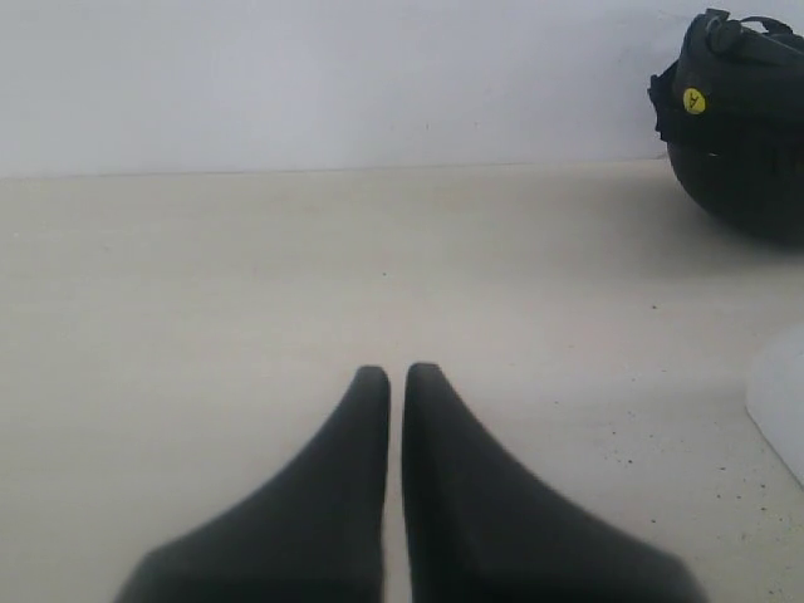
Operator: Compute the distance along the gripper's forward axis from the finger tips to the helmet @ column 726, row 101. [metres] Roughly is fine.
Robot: Something like 0.36 metres.
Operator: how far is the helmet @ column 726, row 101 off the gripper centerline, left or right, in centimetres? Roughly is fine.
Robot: Estimate: 23 centimetres right.
